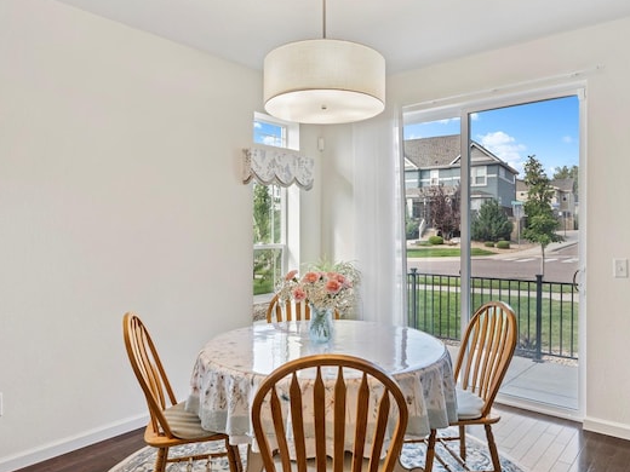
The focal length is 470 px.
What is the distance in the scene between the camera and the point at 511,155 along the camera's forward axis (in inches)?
132

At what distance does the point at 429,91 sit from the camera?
3637 millimetres

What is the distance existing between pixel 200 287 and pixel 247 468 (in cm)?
163

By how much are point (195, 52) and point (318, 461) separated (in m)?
2.91

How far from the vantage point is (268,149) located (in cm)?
385

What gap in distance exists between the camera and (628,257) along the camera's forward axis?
109 inches

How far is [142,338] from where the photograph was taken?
2.19 metres

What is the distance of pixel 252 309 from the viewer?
377 cm

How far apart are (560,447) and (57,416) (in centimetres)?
287

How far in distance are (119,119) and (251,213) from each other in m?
1.21

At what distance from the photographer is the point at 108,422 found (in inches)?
114

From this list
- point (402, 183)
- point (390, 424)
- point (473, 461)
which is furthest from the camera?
point (402, 183)

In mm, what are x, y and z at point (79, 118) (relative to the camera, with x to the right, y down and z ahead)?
(-1376, -691, 2745)

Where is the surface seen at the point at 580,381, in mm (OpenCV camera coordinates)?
(1741, 955, 3028)

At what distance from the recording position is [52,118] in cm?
264

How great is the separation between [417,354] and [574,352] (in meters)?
1.82

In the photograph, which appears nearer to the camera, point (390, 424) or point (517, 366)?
point (390, 424)

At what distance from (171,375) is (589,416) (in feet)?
9.01

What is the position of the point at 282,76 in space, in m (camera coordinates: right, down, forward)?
(-0.14, -0.69, 2.00)

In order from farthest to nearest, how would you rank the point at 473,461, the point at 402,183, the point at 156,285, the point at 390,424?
the point at 402,183 → the point at 156,285 → the point at 473,461 → the point at 390,424

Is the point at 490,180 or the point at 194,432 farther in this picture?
the point at 490,180

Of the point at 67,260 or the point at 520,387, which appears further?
the point at 520,387

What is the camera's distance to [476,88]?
3.38m
